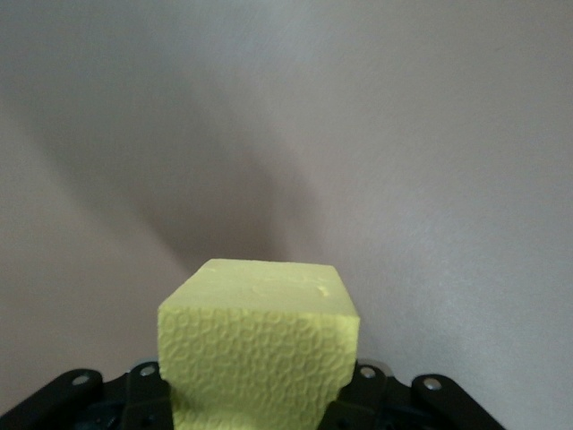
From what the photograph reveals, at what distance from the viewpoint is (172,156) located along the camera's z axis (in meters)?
0.217

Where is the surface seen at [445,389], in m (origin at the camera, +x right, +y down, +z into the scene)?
(0.047, 0.051, 0.103)

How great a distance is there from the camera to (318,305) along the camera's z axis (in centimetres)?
10.9

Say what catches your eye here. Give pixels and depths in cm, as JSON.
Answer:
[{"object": "yellow cube", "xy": [258, 355], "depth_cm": 10.4}]

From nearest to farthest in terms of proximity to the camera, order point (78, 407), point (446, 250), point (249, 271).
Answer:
point (78, 407), point (249, 271), point (446, 250)

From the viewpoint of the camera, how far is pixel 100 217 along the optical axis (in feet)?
0.747

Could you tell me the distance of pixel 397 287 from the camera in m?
0.225

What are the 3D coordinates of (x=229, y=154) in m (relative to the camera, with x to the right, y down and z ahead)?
(-0.037, -0.040, 0.215)

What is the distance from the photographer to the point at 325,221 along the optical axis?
21.9 cm

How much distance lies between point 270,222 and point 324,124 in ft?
0.225

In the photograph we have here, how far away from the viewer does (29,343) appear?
9.83 inches

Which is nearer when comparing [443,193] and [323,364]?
[323,364]

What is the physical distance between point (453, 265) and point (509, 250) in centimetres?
3.5

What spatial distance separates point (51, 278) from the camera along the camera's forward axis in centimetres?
23.8

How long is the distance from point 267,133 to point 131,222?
107 millimetres

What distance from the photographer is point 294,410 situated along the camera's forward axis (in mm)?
106

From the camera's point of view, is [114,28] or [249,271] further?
[114,28]

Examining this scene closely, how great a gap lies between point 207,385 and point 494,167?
19.7 centimetres
